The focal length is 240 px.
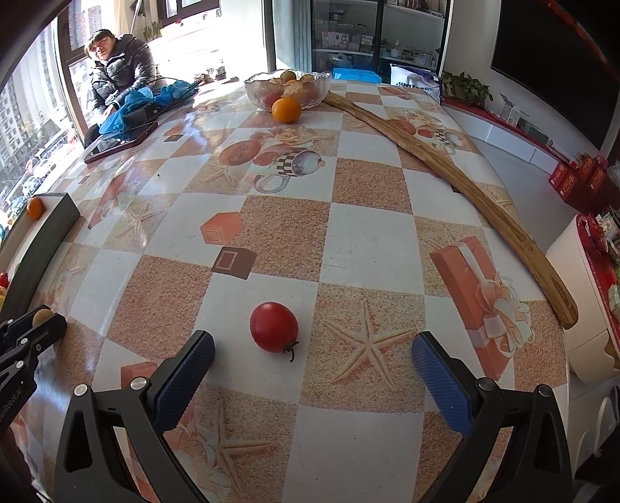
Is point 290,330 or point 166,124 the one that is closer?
point 290,330

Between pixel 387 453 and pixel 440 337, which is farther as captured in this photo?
pixel 440 337

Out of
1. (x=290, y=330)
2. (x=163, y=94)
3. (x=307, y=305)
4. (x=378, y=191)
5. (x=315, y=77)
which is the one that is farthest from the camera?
(x=163, y=94)

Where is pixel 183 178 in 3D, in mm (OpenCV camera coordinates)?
(-121, -81, 191)

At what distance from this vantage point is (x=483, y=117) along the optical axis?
1.184 metres

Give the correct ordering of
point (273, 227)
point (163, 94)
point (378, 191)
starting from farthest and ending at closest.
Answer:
point (163, 94)
point (378, 191)
point (273, 227)

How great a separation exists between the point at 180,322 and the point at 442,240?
17.5cm

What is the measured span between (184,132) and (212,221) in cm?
20.7

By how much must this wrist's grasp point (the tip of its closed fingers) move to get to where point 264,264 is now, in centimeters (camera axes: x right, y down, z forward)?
(-2.9, -3.7, 0.9)

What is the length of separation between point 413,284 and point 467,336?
46mm

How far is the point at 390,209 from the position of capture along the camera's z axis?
16.5 centimetres

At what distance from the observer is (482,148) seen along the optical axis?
1339 mm

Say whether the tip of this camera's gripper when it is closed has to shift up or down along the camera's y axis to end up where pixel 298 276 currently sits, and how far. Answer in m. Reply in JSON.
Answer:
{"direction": "up", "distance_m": 0.030}

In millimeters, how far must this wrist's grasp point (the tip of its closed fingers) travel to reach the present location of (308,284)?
26

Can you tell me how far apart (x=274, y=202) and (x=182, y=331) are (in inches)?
4.23

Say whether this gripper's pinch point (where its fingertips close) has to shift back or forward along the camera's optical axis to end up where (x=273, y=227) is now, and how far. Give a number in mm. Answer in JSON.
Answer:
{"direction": "forward", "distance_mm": 25}

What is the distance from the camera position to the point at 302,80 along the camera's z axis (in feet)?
0.925

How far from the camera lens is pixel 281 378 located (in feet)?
0.337

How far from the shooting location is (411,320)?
118mm

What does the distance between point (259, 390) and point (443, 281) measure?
120 mm

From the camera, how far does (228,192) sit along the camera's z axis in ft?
0.579

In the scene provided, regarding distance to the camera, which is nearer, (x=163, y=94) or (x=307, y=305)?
(x=307, y=305)

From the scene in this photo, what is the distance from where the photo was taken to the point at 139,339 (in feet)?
0.355

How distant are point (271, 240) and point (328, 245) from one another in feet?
0.117

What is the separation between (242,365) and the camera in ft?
0.346

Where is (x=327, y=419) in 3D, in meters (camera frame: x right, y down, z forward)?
(0.007, 0.070, 0.092)

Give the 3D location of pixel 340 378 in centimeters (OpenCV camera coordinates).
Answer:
(1.3, 5.4, 10.3)
